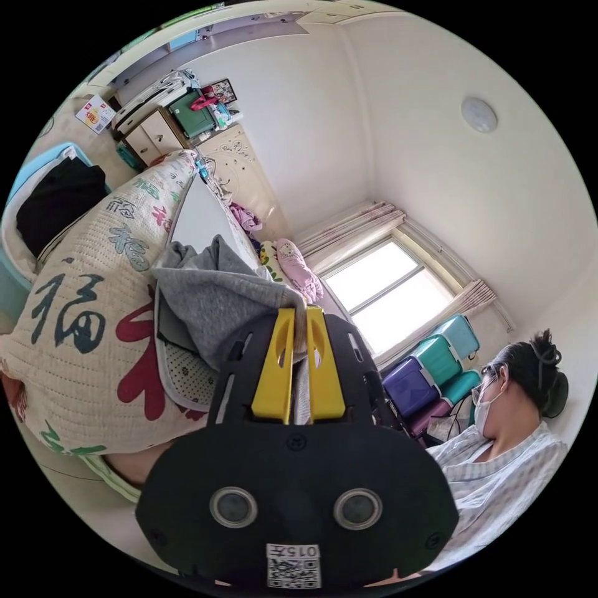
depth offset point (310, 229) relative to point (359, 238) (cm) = 45
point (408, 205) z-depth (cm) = 232
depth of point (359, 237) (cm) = 252
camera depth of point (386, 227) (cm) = 251
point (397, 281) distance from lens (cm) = 236
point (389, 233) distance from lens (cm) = 268
